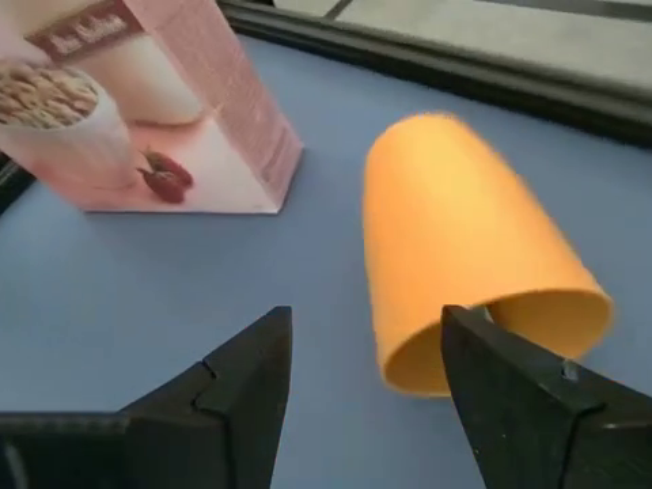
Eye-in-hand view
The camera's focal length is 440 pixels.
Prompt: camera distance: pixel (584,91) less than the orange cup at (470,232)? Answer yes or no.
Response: No.

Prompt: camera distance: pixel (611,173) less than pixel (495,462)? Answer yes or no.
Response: No.

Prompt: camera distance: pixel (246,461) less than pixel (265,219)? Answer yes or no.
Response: Yes.

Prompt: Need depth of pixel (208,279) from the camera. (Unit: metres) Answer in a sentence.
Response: It's about 0.256 metres away.

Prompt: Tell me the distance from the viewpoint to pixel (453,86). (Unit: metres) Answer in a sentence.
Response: I'd estimate 0.255 metres.

